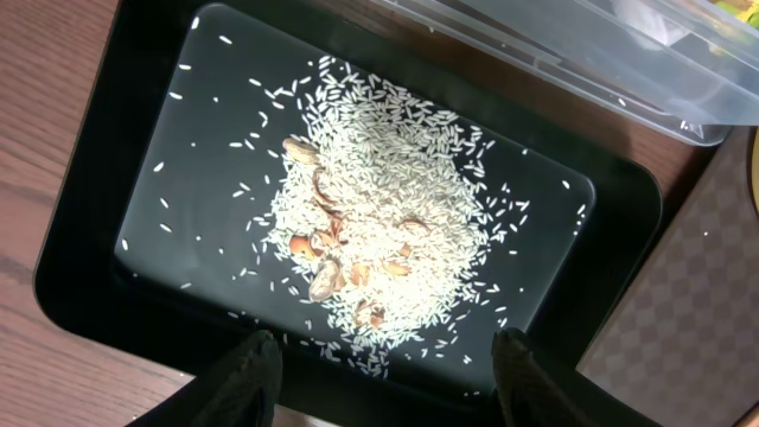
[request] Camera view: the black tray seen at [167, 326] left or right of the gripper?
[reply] left
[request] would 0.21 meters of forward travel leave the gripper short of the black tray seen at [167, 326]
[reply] no
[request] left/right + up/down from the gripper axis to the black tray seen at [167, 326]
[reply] 0.120 meters left, 0.079 meters down
